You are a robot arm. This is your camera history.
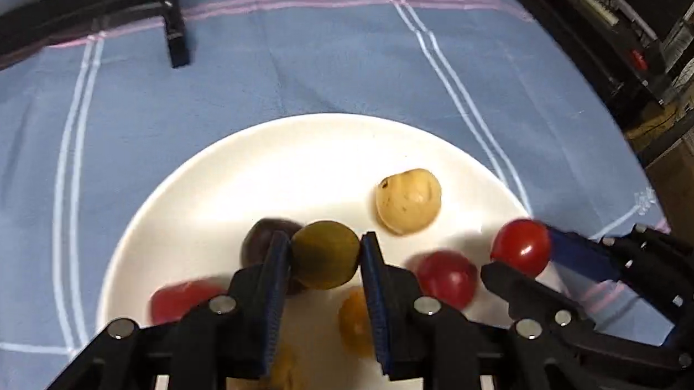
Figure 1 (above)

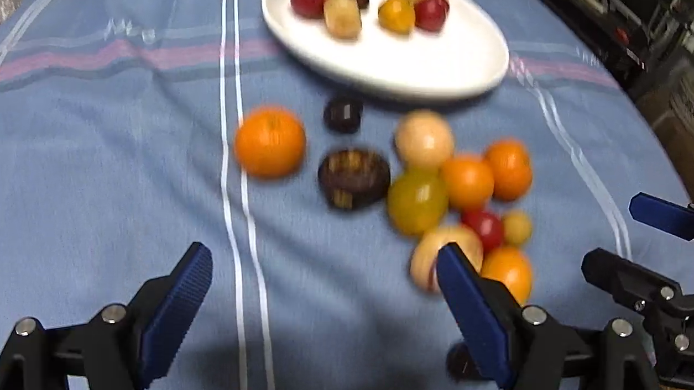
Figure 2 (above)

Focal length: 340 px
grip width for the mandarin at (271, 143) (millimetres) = 44
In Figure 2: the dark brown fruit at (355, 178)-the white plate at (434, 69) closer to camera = dark brown fruit
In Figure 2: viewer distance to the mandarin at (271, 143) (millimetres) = 201
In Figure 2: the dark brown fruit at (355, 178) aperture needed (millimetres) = 45
